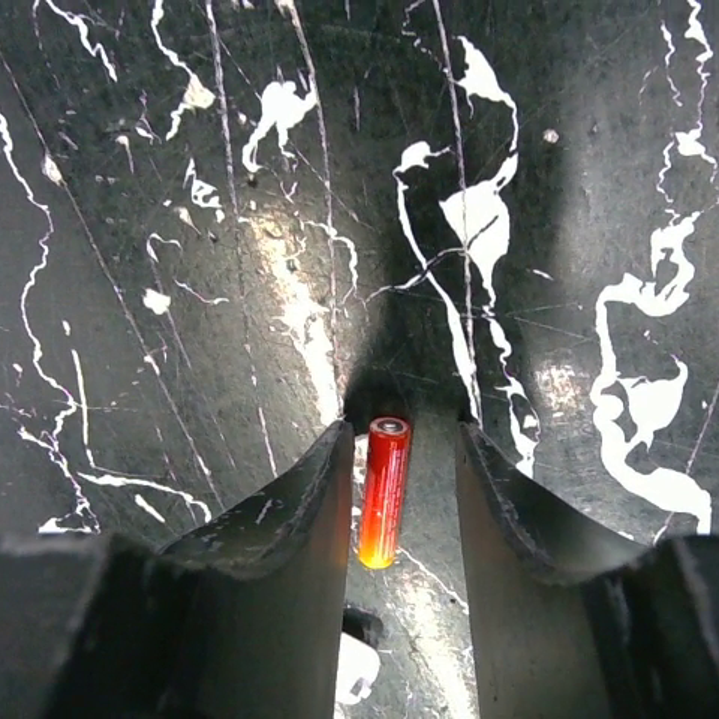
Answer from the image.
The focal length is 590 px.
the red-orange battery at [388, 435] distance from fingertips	0.6 cm.
